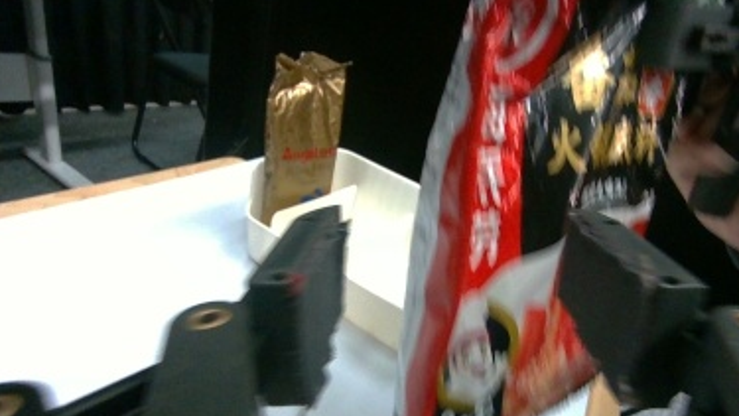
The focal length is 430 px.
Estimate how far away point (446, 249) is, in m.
0.144
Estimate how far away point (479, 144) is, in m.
0.138
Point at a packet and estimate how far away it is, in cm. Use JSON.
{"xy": [304, 105], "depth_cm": 38.8}
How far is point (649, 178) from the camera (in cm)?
19.3
